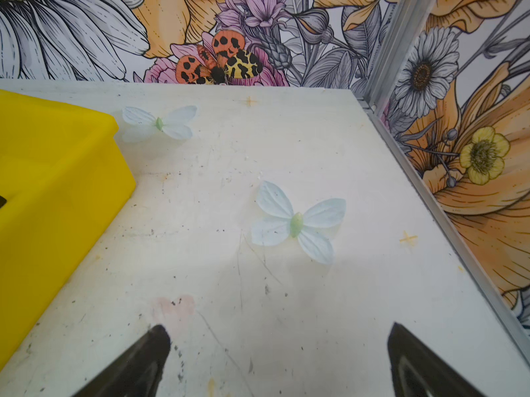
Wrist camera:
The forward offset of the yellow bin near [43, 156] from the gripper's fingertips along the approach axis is 17.4 centimetres.
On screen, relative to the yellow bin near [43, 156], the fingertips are lower.
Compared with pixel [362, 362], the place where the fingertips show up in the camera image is higher.
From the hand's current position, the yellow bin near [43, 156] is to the left.
